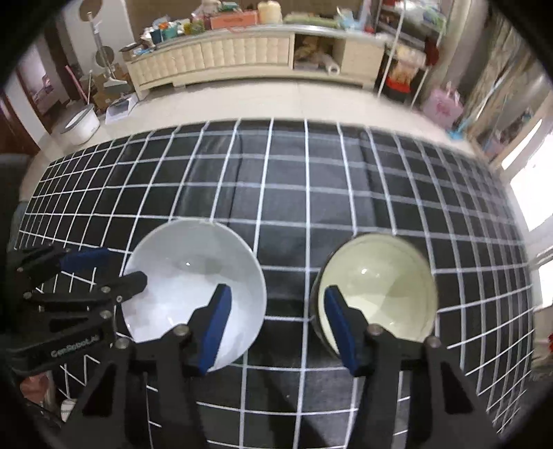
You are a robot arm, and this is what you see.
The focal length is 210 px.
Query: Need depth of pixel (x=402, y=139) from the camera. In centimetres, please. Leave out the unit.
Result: 28.4
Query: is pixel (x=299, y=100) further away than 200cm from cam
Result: No
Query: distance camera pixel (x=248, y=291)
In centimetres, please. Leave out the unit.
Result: 15.1
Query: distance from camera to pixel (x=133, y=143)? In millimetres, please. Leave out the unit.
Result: 276
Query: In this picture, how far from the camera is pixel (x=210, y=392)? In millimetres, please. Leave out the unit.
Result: 145
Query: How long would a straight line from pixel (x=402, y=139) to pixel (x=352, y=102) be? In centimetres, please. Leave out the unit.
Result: 103.0
